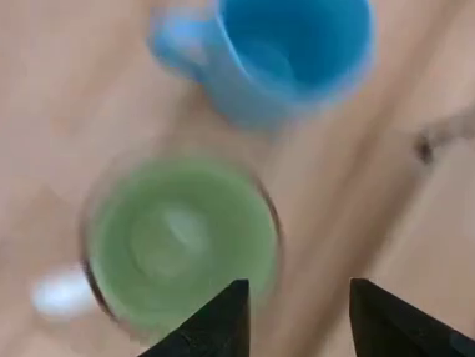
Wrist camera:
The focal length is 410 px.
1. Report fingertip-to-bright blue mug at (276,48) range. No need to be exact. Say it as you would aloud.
Two hundred twenty-eight millimetres.
